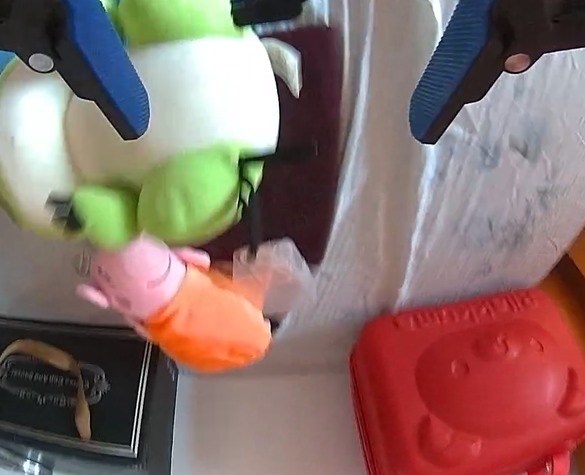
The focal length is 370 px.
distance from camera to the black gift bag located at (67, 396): 32.6 cm.
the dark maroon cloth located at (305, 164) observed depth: 28.4 cm.
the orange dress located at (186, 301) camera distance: 30.4 cm.
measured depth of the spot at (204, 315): 31.1 cm.
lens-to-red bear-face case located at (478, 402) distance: 29.6 cm.
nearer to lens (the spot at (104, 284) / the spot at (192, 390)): The spot at (104, 284).
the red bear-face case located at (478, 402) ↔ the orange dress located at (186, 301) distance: 29.2 cm.
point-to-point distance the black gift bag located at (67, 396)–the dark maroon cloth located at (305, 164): 35.5 cm.
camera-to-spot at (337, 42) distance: 22.8 cm.
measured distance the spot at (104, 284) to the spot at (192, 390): 27.4 cm.
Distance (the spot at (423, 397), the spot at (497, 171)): 23.2 cm.
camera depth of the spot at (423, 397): 31.9 cm.
